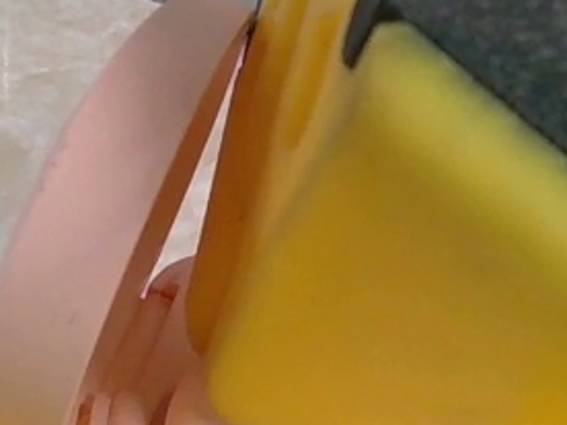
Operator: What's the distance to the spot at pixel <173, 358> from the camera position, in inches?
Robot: ~3.4in.
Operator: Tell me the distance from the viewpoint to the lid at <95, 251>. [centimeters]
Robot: ~6.1cm.
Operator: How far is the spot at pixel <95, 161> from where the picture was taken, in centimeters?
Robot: ~6.4cm.
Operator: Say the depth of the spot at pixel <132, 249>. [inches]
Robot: ~2.4in.
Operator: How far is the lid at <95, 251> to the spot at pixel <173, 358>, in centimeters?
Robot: ~2.8cm.
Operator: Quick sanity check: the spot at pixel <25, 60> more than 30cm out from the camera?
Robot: Yes.
